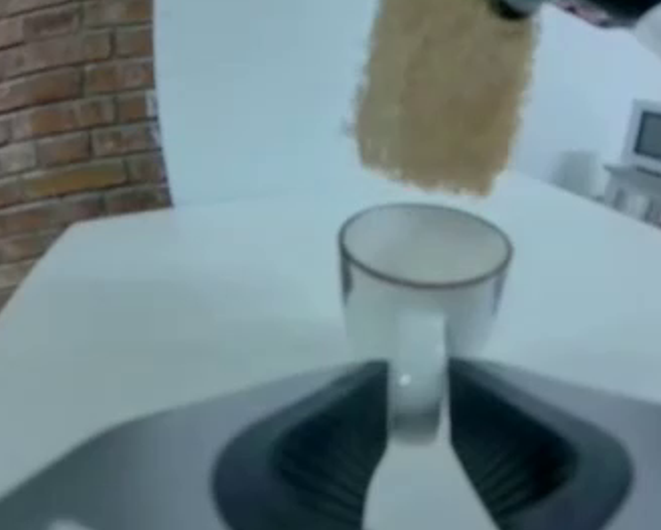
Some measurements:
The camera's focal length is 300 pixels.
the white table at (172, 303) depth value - 9.7 inches
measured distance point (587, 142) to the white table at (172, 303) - 50.8 inches
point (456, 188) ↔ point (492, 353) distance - 5.1 inches
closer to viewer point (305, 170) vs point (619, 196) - point (305, 170)
